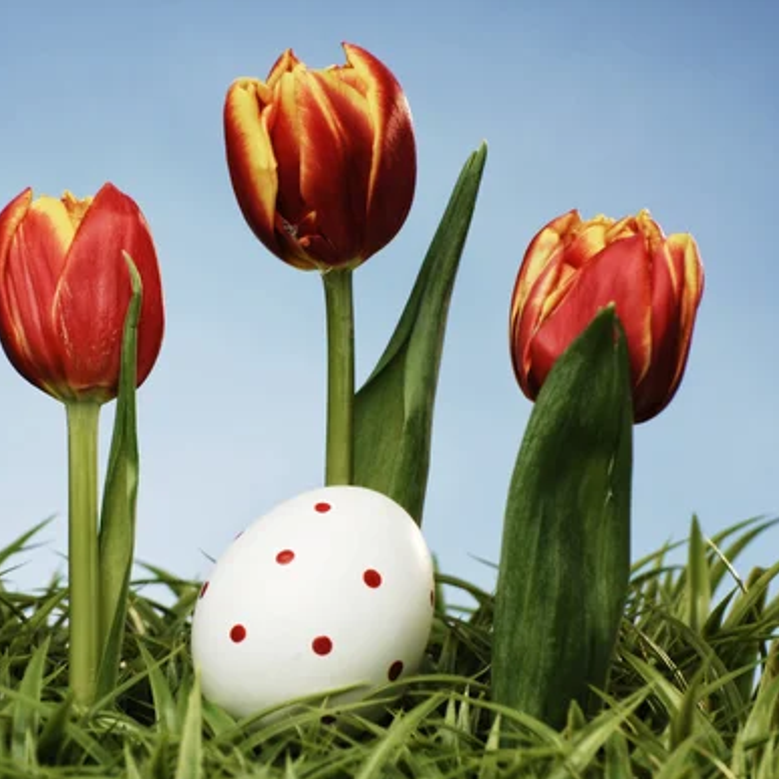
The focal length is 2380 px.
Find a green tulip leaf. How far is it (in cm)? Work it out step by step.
Pixel: (121, 498)
Edges: (105, 695), (129, 256)
Span in pixels = sqrt((129 - 105)**2 + (695 - 256)**2) = 440 px
Actual span ~ 9.9 cm
Distance from the camera = focal length * actual span / span in pixels = 2380 * 9.9 / 440 = 53.5 cm
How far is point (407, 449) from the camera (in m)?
0.553
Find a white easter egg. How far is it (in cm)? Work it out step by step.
Pixel: (315, 602)
Edges: (200, 673), (421, 534)
Span in pixels = sqrt((421 - 200)**2 + (673 - 534)**2) = 261 px
Actual span ~ 5.7 cm
Distance from the camera = focal length * actual span / span in pixels = 2380 * 5.7 / 261 = 52.0 cm
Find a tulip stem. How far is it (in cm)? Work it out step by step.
Pixel: (83, 550)
Edges: (83, 401), (83, 703)
Span in pixels = 703 - 401 = 302 px
Actual span ~ 6.8 cm
Distance from the camera = focal length * actual span / span in pixels = 2380 * 6.8 / 302 = 53.6 cm
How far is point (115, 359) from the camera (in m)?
0.528
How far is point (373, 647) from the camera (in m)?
0.512
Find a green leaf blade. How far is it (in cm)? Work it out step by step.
Pixel: (568, 534)
Edges: (540, 715), (600, 313)
Span in pixels = sqrt((600 - 540)**2 + (715 - 313)**2) = 406 px
Actual span ~ 8.5 cm
Distance from the camera = focal length * actual span / span in pixels = 2380 * 8.5 / 406 = 49.8 cm
